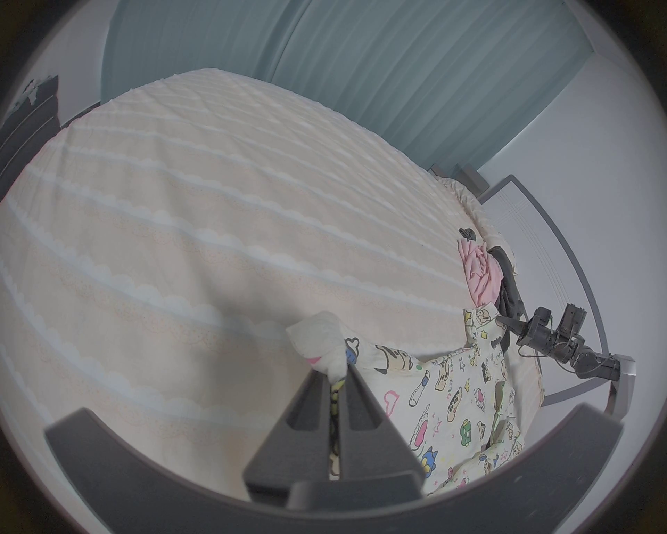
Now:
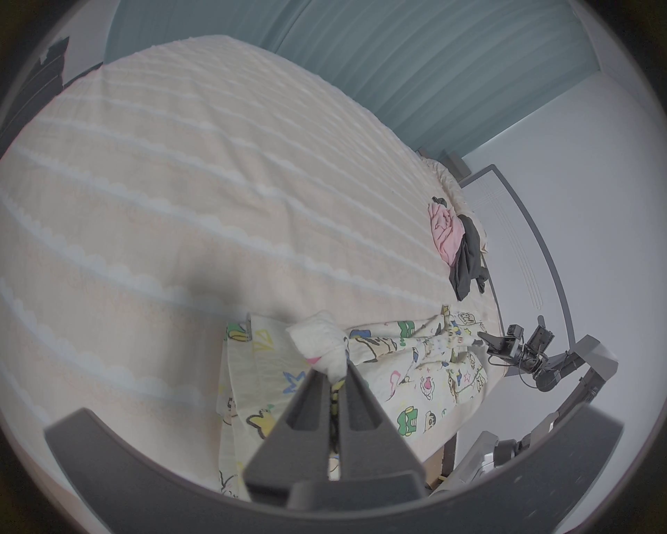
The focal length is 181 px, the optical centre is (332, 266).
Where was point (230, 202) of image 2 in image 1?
[205, 367]
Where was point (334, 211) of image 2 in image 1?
[357, 321]
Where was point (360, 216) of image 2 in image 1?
[391, 312]
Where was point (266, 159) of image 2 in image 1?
[250, 261]
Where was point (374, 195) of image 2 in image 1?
[403, 264]
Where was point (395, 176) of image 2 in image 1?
[420, 218]
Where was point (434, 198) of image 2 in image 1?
[461, 231]
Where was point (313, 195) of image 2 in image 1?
[325, 307]
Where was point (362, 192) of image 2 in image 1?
[388, 266]
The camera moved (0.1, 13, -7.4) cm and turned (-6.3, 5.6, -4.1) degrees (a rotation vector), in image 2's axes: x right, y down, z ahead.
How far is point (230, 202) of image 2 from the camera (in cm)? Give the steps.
In image 1: (205, 367)
Lens distortion: too large to triangulate
Depth by eye ≈ 18.1 cm
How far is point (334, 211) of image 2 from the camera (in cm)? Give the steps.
In image 1: (357, 321)
Lens distortion: small
With the camera's turn undone = (357, 321) rotated by (6.3, -5.6, 4.1) degrees = (336, 301)
Disparity in y = 301 - 211 = 90 px
Pixels from centre = 301 - 266 = 35 px
Depth = (focal length · move down - pixels from centre · move ahead) / disparity = (181 · 13 - 35 · (-7.4)) / 90 = (2353 - (-259)) / 90 = 2612 / 90 = 29.0 cm
